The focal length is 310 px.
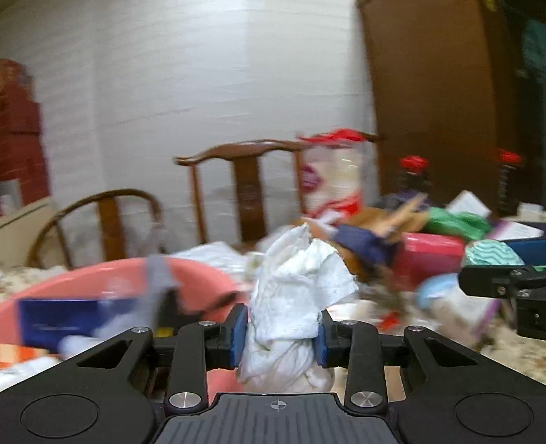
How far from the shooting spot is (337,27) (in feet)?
4.596

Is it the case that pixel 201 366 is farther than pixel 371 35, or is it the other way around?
pixel 371 35

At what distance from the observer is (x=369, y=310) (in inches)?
14.12

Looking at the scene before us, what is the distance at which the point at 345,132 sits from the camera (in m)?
0.577

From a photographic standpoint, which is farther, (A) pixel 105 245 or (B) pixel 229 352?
(A) pixel 105 245

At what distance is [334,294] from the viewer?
137 mm

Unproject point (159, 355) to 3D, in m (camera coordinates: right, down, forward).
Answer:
(-0.037, 0.043, 0.088)

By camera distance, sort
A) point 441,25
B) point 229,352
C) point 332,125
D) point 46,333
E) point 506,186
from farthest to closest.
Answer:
point 332,125 → point 441,25 → point 506,186 → point 46,333 → point 229,352

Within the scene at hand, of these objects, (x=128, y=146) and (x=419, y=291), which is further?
(x=128, y=146)

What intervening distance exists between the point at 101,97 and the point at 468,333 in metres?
1.653

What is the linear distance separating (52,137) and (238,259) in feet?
4.601

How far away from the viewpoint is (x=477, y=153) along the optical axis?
908 millimetres

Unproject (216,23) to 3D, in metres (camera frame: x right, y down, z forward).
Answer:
(-0.272, -0.959, 1.249)

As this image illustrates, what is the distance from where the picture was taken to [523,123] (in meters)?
0.817

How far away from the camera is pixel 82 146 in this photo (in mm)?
1330

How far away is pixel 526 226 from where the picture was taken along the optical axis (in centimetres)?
33.9

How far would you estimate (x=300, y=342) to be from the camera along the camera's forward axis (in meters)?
0.122

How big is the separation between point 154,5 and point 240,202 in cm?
112.2

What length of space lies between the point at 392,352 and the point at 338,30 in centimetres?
172.9

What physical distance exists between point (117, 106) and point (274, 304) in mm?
1531

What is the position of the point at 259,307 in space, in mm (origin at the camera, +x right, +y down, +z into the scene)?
(-6, 37, 131)

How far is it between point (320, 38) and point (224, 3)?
52.4cm

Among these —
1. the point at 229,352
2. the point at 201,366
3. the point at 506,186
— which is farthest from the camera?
the point at 506,186
